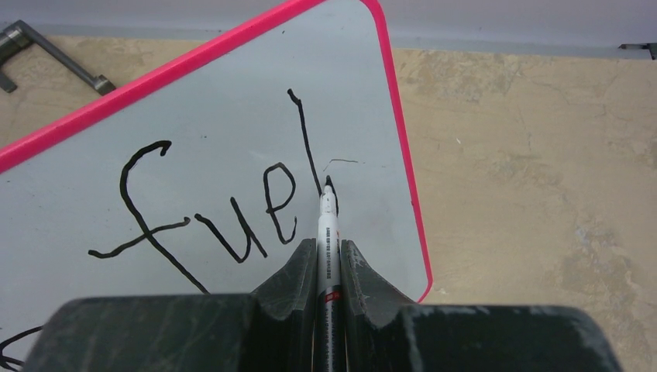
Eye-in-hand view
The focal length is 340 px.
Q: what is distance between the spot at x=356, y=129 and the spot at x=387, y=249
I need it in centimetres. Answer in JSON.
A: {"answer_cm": 11.0}
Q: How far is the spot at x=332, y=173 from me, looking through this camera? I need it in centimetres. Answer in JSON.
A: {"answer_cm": 18.8}
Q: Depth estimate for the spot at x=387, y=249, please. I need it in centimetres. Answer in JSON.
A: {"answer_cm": 25.3}
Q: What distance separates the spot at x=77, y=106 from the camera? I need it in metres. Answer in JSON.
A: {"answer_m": 0.452}
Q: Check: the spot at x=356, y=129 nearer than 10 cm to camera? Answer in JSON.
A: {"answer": false}
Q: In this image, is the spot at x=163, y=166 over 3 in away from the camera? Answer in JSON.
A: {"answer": true}
